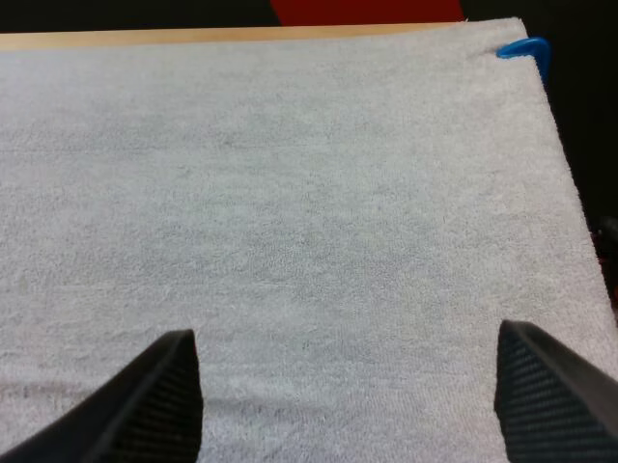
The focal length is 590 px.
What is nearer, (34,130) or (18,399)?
(18,399)

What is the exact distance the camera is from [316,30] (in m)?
0.672

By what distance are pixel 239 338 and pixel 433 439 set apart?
0.136 meters

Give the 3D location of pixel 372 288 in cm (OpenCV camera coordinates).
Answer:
(3.9, 3.3, 40.5)

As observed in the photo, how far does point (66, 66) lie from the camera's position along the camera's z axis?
2.153ft

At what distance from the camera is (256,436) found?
0.337 metres

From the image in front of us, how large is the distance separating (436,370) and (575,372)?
10.75 inches

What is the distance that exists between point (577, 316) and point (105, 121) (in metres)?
0.451

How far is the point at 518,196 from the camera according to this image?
1.505 feet

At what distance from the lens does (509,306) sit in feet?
1.265

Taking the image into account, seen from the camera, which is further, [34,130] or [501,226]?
[34,130]

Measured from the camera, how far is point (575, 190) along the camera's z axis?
460 mm

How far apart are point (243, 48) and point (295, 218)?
28.4cm

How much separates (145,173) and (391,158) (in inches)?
8.42

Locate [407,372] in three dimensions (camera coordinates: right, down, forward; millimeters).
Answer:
(56, 80, 358)

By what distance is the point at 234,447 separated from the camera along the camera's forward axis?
333 millimetres

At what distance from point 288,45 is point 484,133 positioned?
25.4cm

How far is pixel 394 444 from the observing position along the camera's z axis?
328 millimetres

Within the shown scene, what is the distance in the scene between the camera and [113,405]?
0.085 meters

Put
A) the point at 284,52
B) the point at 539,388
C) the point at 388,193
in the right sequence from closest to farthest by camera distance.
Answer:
the point at 539,388 → the point at 388,193 → the point at 284,52

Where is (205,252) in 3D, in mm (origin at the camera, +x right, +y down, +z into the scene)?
(-83, 9, 442)

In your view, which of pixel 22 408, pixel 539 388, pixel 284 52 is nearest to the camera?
pixel 539 388

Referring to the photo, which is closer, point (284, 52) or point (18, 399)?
point (18, 399)
